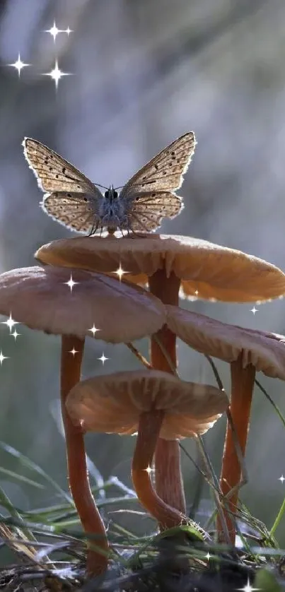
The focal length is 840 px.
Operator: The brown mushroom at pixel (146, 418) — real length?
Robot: 26 millimetres
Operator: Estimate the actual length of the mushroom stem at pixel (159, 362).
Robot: 39 millimetres
